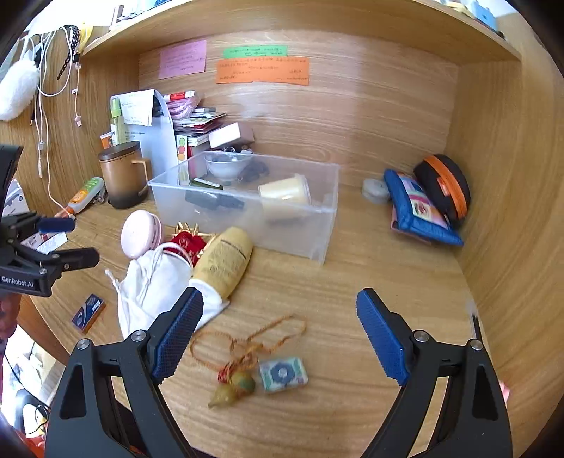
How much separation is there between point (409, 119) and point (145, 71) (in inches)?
26.30

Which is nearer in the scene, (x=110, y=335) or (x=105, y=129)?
(x=110, y=335)

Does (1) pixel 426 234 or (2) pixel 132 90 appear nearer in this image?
(1) pixel 426 234

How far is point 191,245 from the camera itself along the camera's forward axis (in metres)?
0.247

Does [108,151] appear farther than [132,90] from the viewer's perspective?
No

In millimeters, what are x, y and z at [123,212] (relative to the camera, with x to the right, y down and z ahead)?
(-290, -41, 333)

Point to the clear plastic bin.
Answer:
(247, 208)

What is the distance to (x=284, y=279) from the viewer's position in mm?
242

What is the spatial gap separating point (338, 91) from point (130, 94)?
16.47 inches

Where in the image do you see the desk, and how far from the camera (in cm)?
(335,282), 24.1 cm

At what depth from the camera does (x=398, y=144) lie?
1.246ft

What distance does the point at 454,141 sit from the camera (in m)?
0.298

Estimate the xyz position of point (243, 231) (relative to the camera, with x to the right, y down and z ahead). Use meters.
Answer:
(-0.044, -0.004, 0.268)

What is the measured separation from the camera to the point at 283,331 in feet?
0.616

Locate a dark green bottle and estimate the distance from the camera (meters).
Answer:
(207, 199), 0.253 meters

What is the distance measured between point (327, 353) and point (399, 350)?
127 mm

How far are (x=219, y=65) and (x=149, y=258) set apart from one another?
1.438 feet

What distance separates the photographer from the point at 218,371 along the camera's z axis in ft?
0.492

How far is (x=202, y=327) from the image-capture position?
18.3 centimetres

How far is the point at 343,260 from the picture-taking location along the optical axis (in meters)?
0.272
